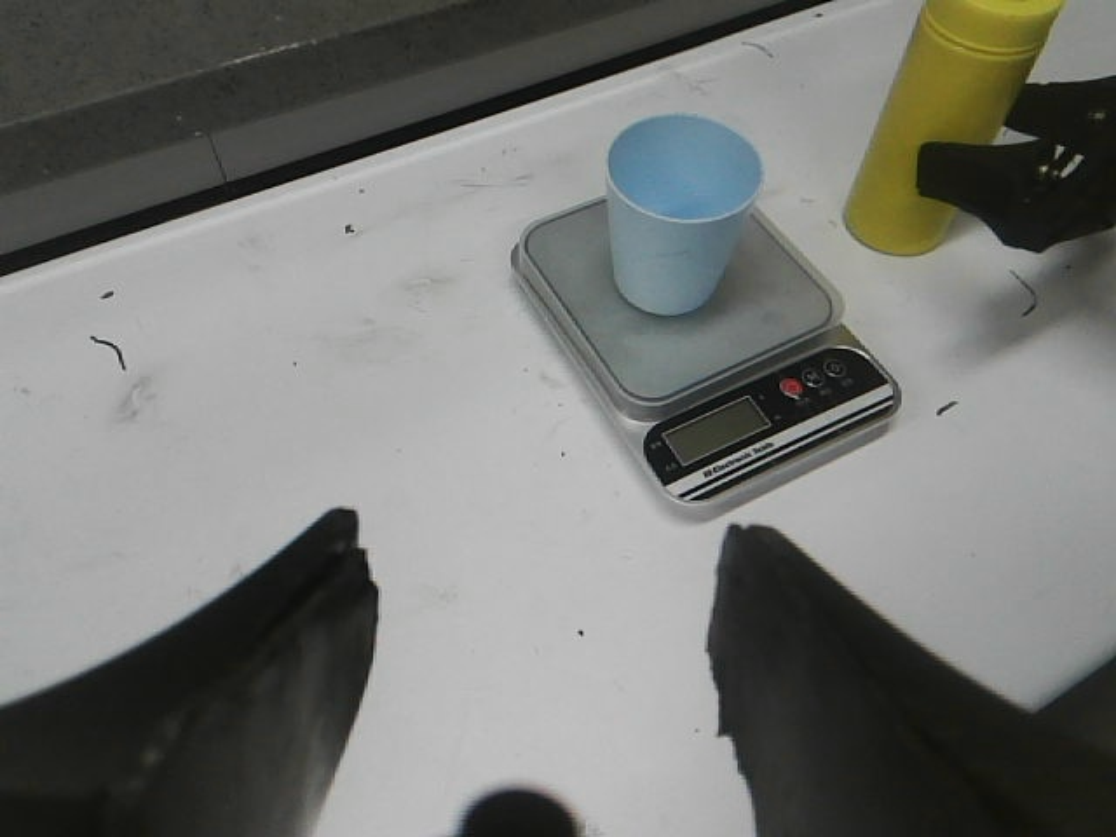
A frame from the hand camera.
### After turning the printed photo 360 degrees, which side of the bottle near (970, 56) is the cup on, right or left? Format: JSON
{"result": "left"}

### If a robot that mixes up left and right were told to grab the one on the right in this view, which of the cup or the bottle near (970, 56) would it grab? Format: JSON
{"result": "the cup"}

